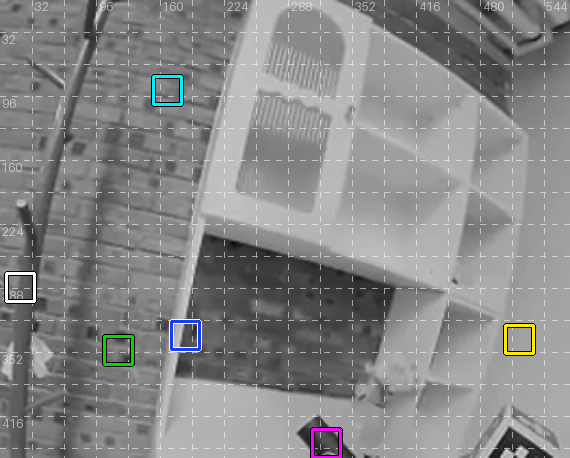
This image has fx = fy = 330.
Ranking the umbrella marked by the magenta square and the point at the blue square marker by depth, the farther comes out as the point at the blue square marker.
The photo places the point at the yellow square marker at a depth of 1.184 metres.
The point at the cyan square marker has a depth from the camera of 0.977 metres.
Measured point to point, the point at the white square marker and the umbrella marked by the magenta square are 0.536 metres apart.
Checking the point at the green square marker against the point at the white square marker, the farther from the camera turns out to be the point at the green square marker.
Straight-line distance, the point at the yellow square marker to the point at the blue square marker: 1.304 metres.
